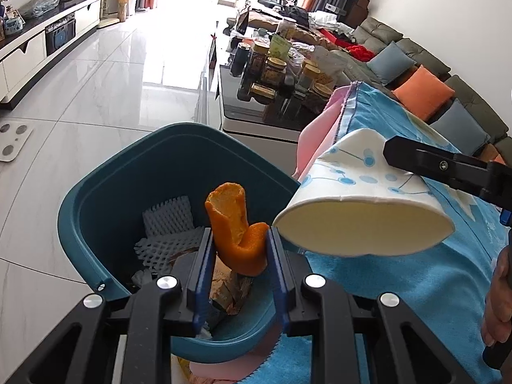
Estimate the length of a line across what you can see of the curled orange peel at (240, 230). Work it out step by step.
Physical size ≈ 4.7 cm
Edges: (228, 182), (252, 276)
Size in pixels = sqrt((252 - 228)^2 + (276 - 182)^2) = 97 px
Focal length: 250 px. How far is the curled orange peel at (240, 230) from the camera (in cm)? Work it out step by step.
Distance from the camera = focal length * physical size / size in pixels = 250 * 4.7 / 97 = 12.1 cm
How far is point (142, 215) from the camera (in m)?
0.250
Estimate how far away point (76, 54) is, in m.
1.415
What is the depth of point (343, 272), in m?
0.137
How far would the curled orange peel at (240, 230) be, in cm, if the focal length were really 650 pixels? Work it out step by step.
Distance from the camera = focal length * physical size / size in pixels = 650 * 4.7 / 97 = 31.5 cm
